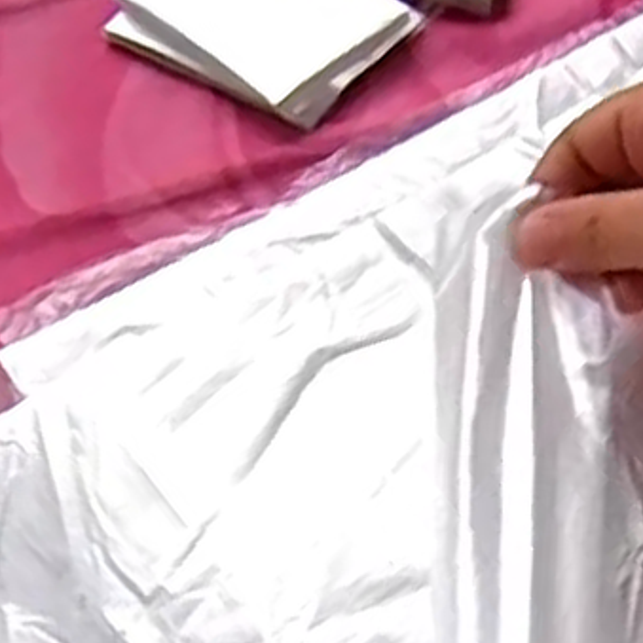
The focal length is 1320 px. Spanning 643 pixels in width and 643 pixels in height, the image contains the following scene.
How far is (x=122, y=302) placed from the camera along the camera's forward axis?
0.40m

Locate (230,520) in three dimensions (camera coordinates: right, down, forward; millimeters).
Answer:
(-25, 54, 357)

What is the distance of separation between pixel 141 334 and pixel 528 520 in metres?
0.14

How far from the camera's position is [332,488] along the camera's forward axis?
0.36 meters

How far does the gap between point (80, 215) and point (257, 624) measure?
0.15 m

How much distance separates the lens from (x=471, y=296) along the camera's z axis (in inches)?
13.75

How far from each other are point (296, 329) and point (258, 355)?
0.01 metres

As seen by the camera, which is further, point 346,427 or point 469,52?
point 469,52

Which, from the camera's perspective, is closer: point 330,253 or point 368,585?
point 368,585

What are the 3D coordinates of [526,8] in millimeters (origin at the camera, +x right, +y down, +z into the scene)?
(71, -108, 459)

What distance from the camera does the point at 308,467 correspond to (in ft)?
1.20

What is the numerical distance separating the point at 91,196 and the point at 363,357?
0.11 meters

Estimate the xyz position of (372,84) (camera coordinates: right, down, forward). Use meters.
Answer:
(0.017, -0.079, 0.447)

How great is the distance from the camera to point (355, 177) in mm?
420

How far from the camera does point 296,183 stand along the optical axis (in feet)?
1.38

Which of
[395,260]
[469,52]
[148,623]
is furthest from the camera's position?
[469,52]

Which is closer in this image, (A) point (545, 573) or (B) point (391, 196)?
(A) point (545, 573)

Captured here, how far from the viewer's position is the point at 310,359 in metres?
0.38

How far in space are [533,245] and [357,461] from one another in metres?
0.08

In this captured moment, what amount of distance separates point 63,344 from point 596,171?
161 mm

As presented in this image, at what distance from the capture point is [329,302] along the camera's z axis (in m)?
0.39

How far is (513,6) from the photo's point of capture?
1.507 feet

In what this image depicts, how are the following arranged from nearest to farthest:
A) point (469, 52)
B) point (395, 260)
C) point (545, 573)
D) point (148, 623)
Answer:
point (545, 573) → point (148, 623) → point (395, 260) → point (469, 52)
